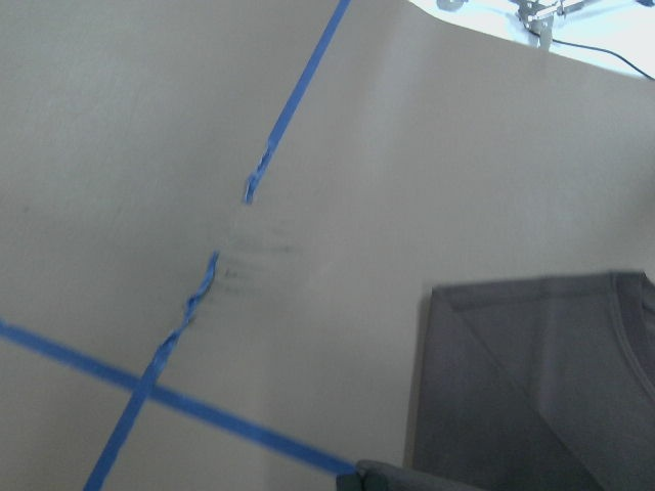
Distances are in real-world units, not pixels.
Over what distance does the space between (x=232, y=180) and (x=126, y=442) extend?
196 millimetres

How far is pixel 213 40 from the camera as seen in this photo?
0.44 m

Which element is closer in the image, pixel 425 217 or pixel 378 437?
pixel 378 437

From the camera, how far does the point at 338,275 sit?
341 mm

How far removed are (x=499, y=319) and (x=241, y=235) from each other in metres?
0.19

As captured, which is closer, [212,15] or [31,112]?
[31,112]

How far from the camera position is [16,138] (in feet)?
1.25

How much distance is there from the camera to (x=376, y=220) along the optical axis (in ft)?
1.19

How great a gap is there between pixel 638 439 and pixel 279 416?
0.746 ft

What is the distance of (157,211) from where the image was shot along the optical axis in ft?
1.17

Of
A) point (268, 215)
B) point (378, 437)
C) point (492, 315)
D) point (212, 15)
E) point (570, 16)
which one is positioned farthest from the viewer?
point (570, 16)

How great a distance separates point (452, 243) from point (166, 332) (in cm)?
21.4

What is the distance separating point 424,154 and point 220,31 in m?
0.23

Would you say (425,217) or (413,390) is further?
(425,217)

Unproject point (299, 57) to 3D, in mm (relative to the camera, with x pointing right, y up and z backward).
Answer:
(-26, 174, -434)

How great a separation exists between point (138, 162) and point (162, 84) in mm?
83

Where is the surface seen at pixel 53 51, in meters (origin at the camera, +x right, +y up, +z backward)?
(-0.245, 0.176, -0.423)

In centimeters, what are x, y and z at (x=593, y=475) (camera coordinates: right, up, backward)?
(16.2, -13.9, -28.9)

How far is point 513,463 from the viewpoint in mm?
289

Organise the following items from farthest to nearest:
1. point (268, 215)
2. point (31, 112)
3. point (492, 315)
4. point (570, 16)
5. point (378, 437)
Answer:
1. point (570, 16)
2. point (31, 112)
3. point (268, 215)
4. point (492, 315)
5. point (378, 437)

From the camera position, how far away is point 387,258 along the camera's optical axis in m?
0.35

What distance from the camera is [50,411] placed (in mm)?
292

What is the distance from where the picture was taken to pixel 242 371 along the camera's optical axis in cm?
30.8
